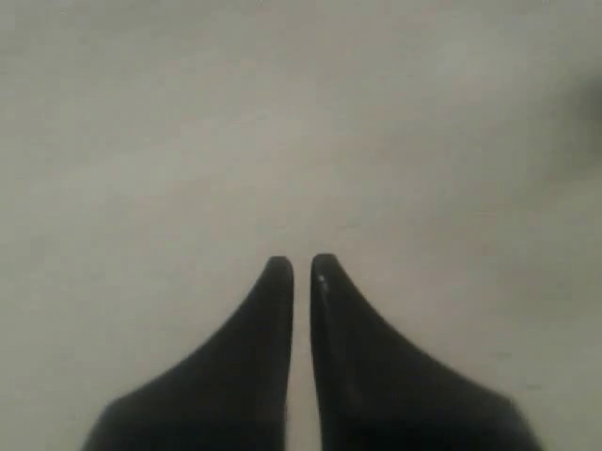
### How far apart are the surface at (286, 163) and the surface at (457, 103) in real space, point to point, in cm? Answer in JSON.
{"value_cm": 9.2}

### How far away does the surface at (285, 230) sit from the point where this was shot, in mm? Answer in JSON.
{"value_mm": 238}

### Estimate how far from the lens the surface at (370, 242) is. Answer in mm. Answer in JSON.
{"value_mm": 236}

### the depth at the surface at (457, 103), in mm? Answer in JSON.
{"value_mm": 237}

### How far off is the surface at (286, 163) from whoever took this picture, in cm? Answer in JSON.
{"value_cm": 24.1}

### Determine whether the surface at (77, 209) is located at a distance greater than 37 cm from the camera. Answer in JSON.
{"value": false}

